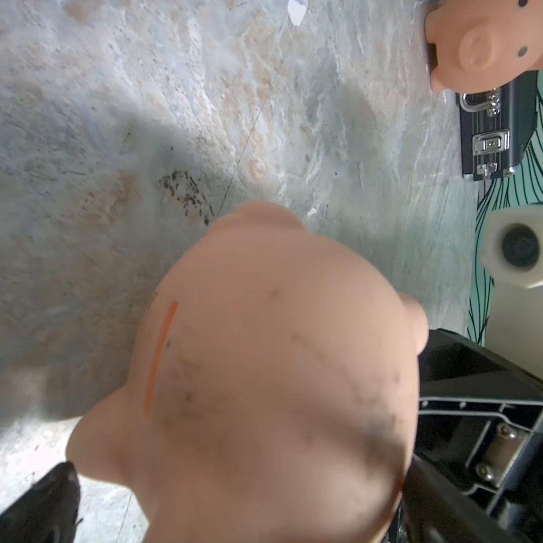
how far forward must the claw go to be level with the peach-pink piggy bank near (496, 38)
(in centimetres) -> approx. 30.0 cm
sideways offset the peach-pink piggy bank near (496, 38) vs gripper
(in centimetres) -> 24.0 cm to the right
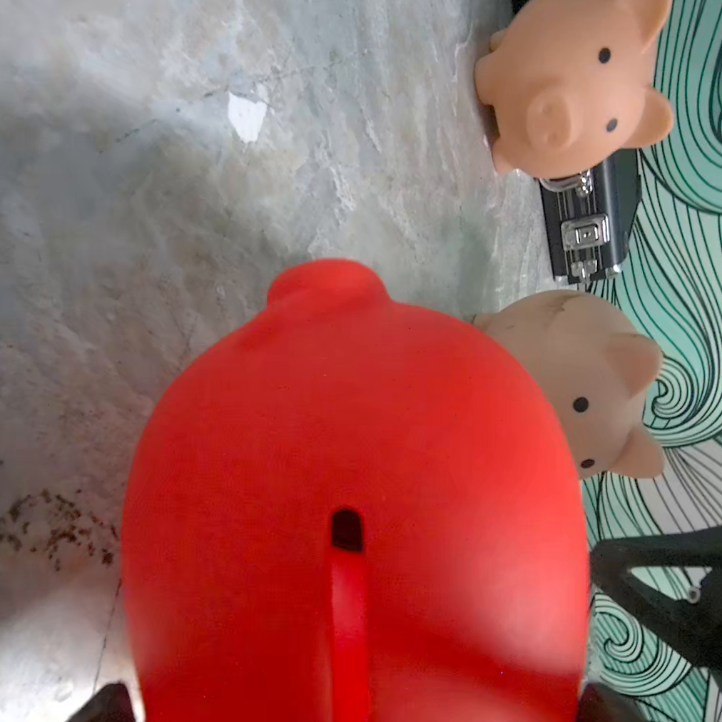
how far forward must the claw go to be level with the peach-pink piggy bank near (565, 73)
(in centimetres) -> approx. 28.9 cm
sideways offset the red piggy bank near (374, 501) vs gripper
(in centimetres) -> 0.4 cm to the right
